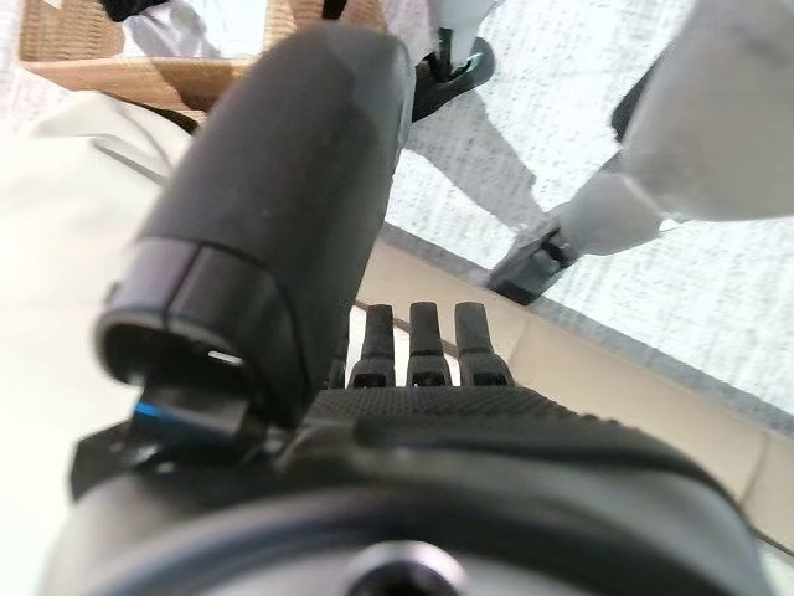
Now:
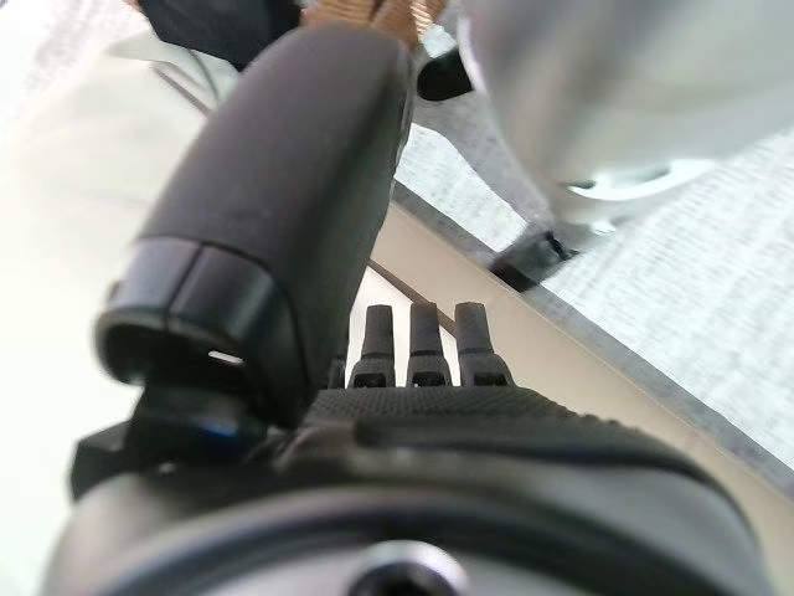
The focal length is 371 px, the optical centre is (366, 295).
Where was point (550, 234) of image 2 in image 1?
[544, 241]
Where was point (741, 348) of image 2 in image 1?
[755, 324]
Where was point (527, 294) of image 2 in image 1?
[532, 307]
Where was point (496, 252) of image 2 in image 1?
[491, 270]
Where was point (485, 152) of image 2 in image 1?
[460, 170]
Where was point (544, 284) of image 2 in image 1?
[547, 295]
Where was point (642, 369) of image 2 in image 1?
[664, 364]
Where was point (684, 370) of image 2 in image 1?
[707, 357]
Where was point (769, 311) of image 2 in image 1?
[773, 281]
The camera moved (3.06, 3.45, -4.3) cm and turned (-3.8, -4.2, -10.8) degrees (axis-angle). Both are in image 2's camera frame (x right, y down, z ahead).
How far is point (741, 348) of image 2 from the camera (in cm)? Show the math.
Match in image 1: (755, 324)
Lens distortion: small
Corrected for the turn = (755, 324) rotated by (3.8, 4.2, 10.8) degrees = (801, 381)
Disparity in x = 801 - 741 = 60 px
Pixels from centre = 801 - 366 = 435 px
Depth = (focal length · move right - pixels from centre · move ahead) / disparity = (371 · 3.06 - 435 · (-4.3)) / 60 = (1135.26 - (-1870.5)) / 60 = 3005.76 / 60 = 50.1 cm
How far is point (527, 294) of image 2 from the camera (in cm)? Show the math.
Match in image 1: (532, 307)
Lens distortion: small
Corrected for the turn = (532, 307) rotated by (3.8, 4.2, 10.8) degrees = (562, 317)
Disparity in x = 562 - 527 = 35 px
Pixels from centre = 562 - 366 = 196 px
Depth = (focal length · move right - pixels from centre · move ahead) / disparity = (371 · 3.06 - 196 · (-4.3)) / 35 = (1135.26 - (-842.8)) / 35 = 1978.06 / 35 = 56.5 cm
